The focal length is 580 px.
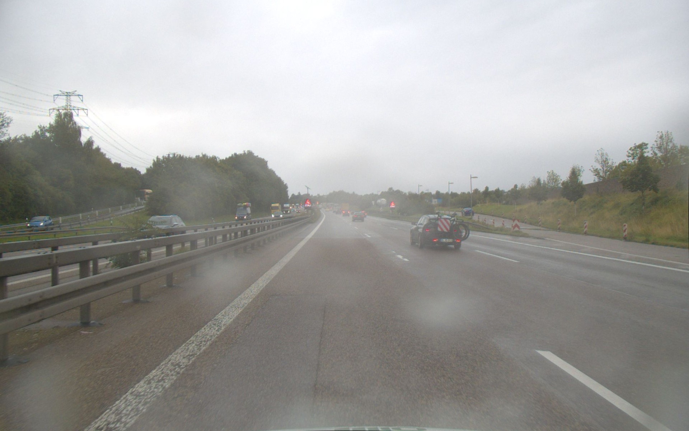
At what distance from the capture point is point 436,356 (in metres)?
6.29

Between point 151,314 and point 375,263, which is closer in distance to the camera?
point 151,314

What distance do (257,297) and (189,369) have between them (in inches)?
181

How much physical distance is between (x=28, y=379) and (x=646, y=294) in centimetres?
1053

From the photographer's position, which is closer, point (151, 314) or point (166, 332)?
point (166, 332)

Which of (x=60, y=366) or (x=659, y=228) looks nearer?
(x=60, y=366)

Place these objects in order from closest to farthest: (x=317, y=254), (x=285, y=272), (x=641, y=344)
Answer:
(x=641, y=344), (x=285, y=272), (x=317, y=254)

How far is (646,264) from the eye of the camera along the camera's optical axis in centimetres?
1779

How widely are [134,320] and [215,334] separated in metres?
1.78

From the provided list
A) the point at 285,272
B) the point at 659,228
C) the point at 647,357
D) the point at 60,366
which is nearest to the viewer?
the point at 60,366

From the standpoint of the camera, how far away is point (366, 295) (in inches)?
426

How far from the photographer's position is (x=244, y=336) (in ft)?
23.9

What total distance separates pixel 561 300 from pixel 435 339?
4134 mm

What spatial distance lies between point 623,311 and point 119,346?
7.54 m

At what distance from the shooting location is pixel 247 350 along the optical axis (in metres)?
6.47

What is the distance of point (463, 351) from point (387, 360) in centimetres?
97

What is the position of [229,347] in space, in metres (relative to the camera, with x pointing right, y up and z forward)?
(-1.38, -1.48, 6.65)

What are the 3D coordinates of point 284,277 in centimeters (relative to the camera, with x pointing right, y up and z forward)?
(-158, -149, 1391)

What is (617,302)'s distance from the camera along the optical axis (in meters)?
10.1

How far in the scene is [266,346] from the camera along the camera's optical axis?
22.1 ft

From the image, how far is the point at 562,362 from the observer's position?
5.96 m

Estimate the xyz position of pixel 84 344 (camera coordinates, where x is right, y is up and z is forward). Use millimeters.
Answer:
(-3113, -1481, 6785)

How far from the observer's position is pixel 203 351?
21.0 ft
